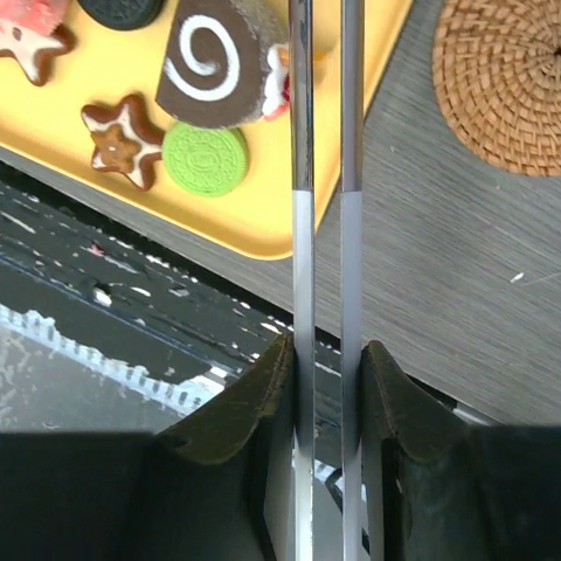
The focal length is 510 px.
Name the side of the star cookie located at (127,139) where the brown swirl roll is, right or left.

right

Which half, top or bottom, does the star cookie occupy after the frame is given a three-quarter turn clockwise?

bottom

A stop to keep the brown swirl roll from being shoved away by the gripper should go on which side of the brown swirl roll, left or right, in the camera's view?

left

